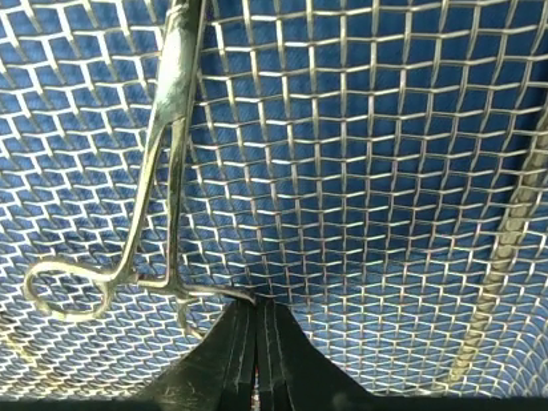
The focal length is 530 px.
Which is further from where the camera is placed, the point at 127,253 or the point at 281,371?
the point at 127,253

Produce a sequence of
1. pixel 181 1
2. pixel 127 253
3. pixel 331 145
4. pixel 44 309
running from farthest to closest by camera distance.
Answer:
pixel 44 309 → pixel 127 253 → pixel 331 145 → pixel 181 1

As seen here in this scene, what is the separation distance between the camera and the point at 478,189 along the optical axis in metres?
0.115

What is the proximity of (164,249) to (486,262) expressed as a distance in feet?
0.273

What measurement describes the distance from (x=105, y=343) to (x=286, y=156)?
112mm

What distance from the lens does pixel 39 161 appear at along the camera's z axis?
4.68 inches

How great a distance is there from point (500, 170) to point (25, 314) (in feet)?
0.492

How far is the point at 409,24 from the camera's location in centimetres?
8.9

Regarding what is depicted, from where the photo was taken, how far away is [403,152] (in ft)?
0.358

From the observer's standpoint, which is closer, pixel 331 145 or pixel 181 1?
pixel 181 1

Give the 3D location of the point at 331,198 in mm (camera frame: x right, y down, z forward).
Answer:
(13, -1, 120)

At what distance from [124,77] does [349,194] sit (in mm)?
54

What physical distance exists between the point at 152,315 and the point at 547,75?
0.413 feet

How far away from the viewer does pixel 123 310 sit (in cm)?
16.4

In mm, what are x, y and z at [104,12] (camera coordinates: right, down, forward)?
(-30, -34, 93)

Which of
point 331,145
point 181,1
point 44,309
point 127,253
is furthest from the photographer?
point 44,309

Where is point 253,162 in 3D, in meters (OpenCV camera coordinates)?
(-0.005, -0.009, 0.114)

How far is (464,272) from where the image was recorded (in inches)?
5.39

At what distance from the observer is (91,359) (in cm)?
19.2

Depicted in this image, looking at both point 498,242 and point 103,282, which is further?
point 103,282

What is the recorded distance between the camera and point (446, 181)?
4.49 inches

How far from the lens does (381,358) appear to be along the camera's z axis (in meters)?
0.172
